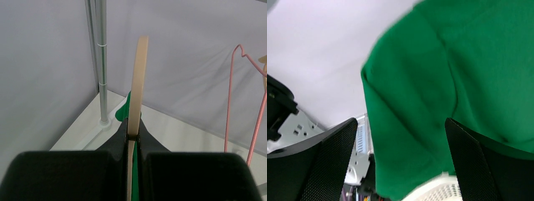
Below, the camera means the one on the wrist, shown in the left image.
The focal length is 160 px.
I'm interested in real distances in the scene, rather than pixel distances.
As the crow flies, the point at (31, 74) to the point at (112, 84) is 15.0 inches.
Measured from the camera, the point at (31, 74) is 16.4 inches away.
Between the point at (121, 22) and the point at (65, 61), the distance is 8.6 inches.
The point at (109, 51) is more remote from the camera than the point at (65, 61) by 4.5 inches.
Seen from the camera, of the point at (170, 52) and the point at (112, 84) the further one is the point at (112, 84).
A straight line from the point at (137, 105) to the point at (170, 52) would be 18.5 inches long.
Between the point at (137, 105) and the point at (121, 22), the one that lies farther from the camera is the point at (121, 22).
